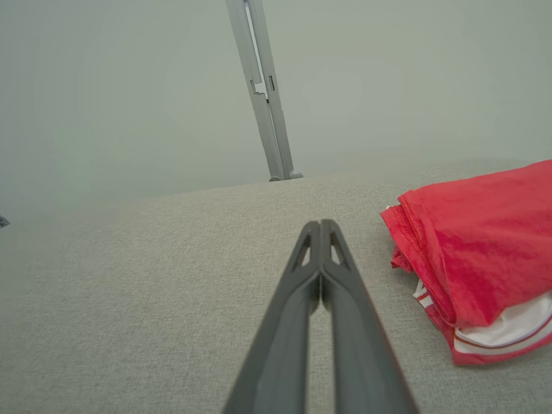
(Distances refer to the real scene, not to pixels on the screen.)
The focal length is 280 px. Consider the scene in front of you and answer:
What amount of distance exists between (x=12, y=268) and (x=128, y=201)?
193mm

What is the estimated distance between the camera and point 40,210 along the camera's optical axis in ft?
3.387

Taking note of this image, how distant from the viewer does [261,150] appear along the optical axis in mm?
802

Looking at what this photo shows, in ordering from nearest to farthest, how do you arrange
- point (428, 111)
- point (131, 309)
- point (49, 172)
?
point (131, 309)
point (428, 111)
point (49, 172)

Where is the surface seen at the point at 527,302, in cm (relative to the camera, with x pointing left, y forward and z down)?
(-17.4, 17.5, 6.7)

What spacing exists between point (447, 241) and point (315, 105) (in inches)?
22.66

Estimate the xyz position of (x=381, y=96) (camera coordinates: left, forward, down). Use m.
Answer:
(-0.263, 0.682, -0.274)

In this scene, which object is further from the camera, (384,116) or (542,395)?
(384,116)

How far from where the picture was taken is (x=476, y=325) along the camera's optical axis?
0.590 feet

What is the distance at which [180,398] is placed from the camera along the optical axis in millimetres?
228

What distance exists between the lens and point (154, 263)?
36.9 cm

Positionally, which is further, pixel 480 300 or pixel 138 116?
pixel 138 116

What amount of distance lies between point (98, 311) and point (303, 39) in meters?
0.647

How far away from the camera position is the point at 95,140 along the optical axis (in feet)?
2.821

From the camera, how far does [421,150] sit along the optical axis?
2.409 ft

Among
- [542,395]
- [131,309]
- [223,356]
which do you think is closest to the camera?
[542,395]

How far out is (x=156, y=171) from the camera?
0.887 m

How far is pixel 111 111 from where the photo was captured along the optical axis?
80.6cm

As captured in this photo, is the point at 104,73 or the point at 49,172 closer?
the point at 104,73

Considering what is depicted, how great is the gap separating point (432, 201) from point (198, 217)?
32.6 cm

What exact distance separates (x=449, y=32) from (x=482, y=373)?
68.9 cm

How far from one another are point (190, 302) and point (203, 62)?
60.4 centimetres

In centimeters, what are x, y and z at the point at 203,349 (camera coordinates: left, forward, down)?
(6.3, 25.6, 12.5)
